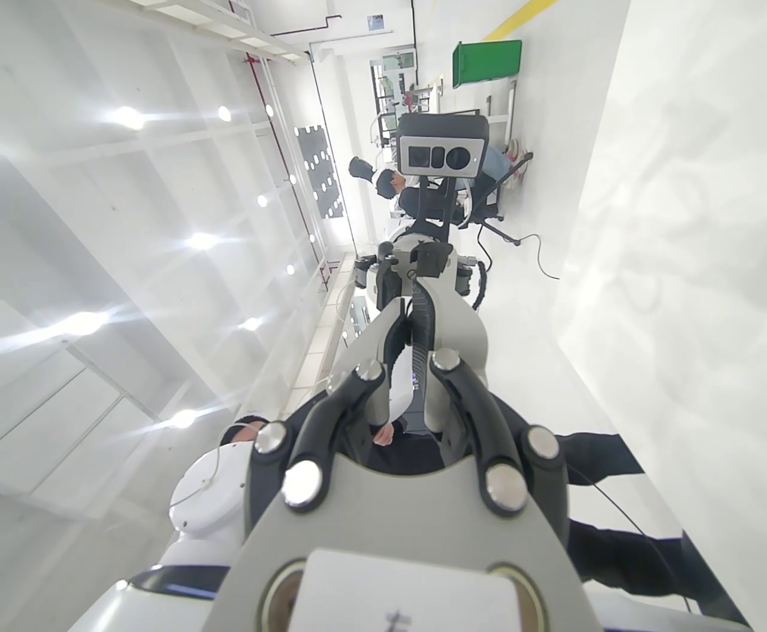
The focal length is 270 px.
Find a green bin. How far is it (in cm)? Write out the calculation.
Pixel: (483, 60)
Opposite edges: (452, 65), (519, 62)
Apparent size = sqrt((519 - 452)^2 + (65 - 62)^2) = 67 px
True size: about 48.7 cm
Depth = focal length * true size / apparent size = 270 * 48.7 / 67 = 196.3 cm
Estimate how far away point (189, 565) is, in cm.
32.1
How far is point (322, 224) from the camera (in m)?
7.003
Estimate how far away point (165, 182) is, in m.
3.593
